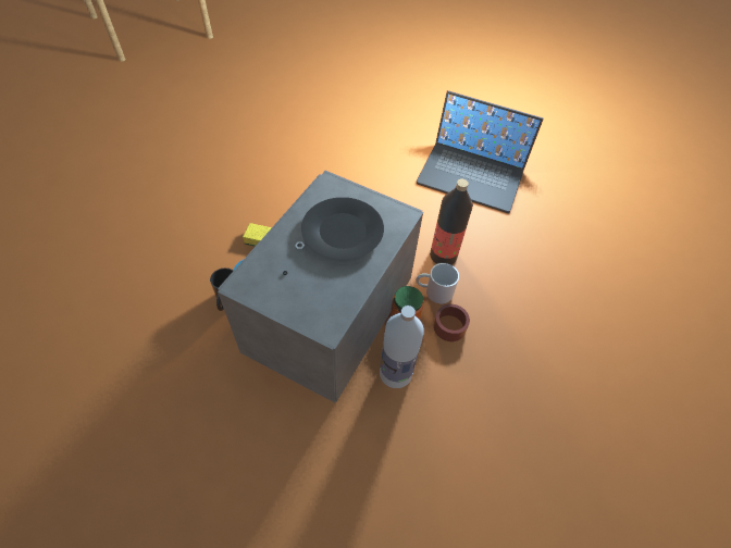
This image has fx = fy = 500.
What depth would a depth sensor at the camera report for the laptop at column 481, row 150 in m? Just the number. 1.80
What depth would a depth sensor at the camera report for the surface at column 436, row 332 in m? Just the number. 1.38
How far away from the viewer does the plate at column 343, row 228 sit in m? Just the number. 1.22
